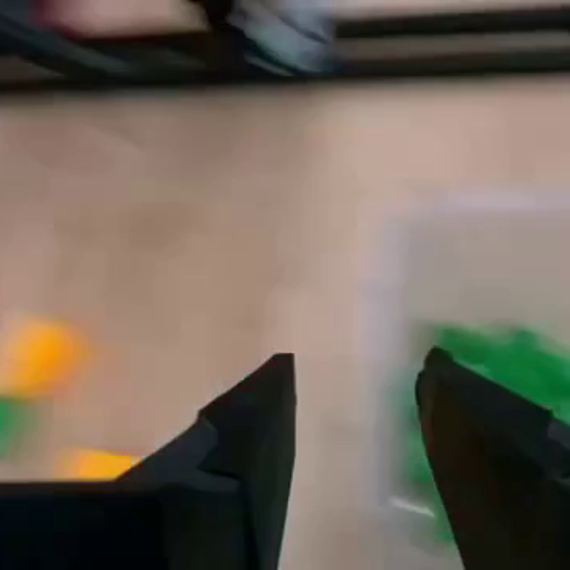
[request] Does the small yellow block at [45, 347] measure narrower than 2 cm?
Options: Yes | No
[reply] No
[request] In which horizontal direction must the small yellow block at [45, 347] be translated to be centred in the frame?
Options: right | left
[reply] right
